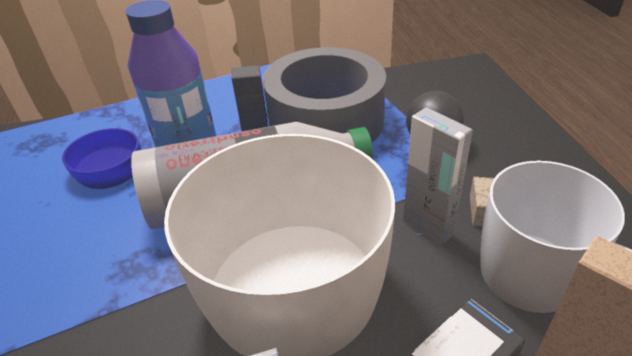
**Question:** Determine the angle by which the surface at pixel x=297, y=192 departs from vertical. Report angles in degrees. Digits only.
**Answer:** 7

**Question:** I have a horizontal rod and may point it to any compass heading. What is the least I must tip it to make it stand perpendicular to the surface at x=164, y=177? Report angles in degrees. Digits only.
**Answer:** 51

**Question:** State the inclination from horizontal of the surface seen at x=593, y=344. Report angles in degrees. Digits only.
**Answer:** 90

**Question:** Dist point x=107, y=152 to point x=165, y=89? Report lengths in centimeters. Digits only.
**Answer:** 10.5

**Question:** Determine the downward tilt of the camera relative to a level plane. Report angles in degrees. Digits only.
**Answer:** 41

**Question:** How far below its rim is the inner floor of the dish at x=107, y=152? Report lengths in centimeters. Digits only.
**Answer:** 1.6

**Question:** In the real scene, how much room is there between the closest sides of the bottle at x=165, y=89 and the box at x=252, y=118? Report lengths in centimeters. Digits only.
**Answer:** 2.2

